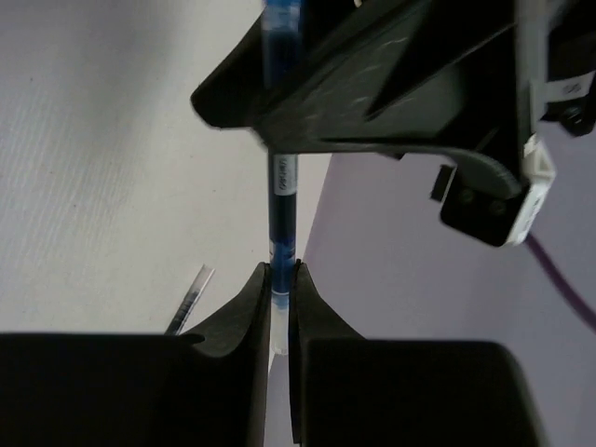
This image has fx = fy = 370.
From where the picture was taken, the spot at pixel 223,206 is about 37.7 cm away.
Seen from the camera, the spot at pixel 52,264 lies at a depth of 21.1 cm.
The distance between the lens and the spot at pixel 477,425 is 3.0 cm.
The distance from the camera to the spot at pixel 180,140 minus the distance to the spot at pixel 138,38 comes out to 6.1 cm.
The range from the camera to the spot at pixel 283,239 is 12.6 cm.
